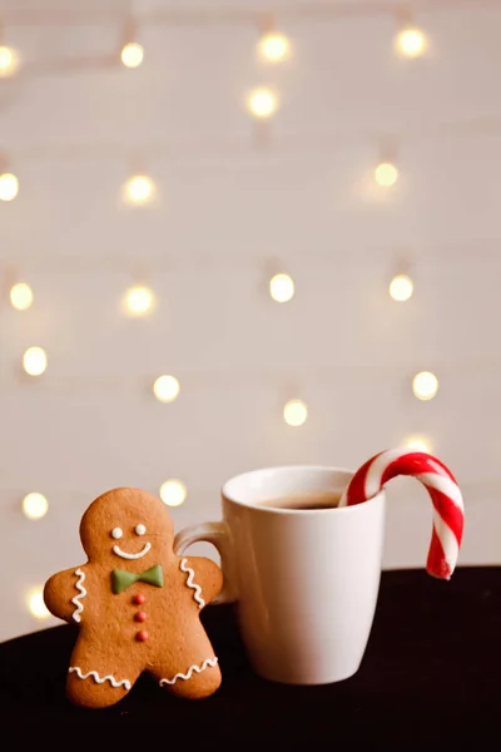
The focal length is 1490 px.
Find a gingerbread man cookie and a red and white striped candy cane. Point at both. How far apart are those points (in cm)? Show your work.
Gingerbread man cookie: at (134, 604), depth ≈ 72.6 cm
Red and white striped candy cane: at (436, 491), depth ≈ 75.5 cm
Difference in the image plane ≈ 15.9 cm
Depth difference = 75.5 − 72.6 = 2.9 cm
Straight-line distance = √(difference in the image plane² + depth difference²) = √(15.9² + 2.9²) = 16.2 cm
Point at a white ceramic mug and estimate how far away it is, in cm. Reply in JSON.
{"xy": [297, 572], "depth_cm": 73.0}
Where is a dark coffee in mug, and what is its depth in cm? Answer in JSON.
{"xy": [303, 501], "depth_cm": 78.8}
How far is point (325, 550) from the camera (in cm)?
72.8
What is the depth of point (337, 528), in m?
0.727
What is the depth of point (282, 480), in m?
0.795
